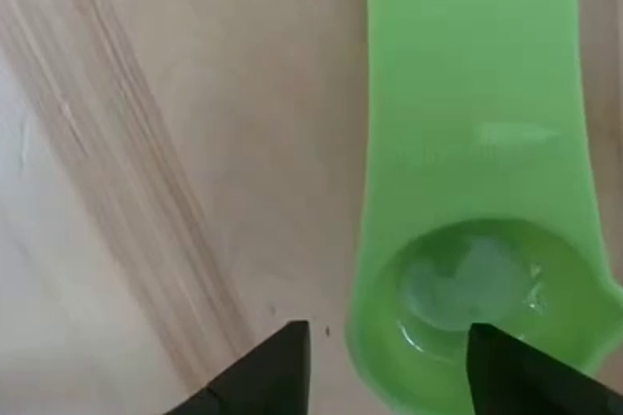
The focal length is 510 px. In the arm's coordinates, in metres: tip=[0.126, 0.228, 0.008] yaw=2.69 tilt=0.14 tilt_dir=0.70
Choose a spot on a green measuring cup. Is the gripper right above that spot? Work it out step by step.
Green measuring cup: pixel (480, 291)
Going straight down, the gripper lands at: (393, 324)
Offset right in the image ~ 0.019 m
Offset up in the image ~ 0.006 m
Image right, in the arm's axes = (cos(yaw), sin(yaw)) = (cos(2.69), sin(2.69)) = (-0.900, 0.436)
Image up, in the arm's axes = (-sin(yaw), cos(yaw)) = (-0.436, -0.900)
Move = offset right * image right + offset up * image up = 0.019 * (-0.900, 0.436) + 0.006 * (-0.436, -0.900) = (-0.020, 0.003) m
Goal = tip + move = (0.126, 0.228) + (-0.020, 0.003) = (0.106, 0.231) m
Length of the move = sqrt((-0.020)**2 + 0.003**2) = 0.02022 m
Lined up (within 0.02 m)? 0.02022 >= 0.02, so no
